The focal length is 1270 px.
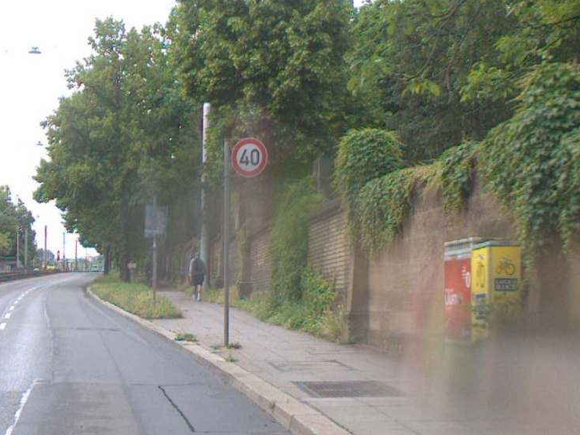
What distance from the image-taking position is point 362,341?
2016cm

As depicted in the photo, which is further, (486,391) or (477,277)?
(477,277)

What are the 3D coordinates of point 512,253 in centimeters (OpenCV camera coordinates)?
(214, 33, 1270)

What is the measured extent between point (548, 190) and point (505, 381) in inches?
72.9

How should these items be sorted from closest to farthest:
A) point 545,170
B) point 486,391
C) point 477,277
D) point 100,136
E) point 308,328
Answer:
point 545,170
point 486,391
point 477,277
point 308,328
point 100,136

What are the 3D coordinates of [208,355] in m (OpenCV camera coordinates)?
(-1.14, 1.84, 17.74)

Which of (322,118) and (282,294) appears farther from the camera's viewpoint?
(322,118)

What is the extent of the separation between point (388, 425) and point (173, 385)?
4571mm

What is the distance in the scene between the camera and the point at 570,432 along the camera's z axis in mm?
9830

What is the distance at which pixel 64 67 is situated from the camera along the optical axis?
78.5 meters

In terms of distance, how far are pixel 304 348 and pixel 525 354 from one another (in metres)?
6.73

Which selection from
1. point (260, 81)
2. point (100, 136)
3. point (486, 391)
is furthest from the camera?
point (100, 136)

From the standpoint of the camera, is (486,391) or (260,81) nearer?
(486,391)

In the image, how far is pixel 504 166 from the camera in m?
13.4

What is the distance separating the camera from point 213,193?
168 ft

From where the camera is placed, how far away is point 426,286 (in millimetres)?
17184

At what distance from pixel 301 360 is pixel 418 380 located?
3.13m

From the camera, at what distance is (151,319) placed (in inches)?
1142

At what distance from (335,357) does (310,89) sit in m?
26.0

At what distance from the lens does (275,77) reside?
4191 centimetres

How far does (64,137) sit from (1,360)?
6162cm

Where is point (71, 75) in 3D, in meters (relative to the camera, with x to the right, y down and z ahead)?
(-13.64, -8.51, 78.69)

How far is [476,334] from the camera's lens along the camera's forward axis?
13.5m
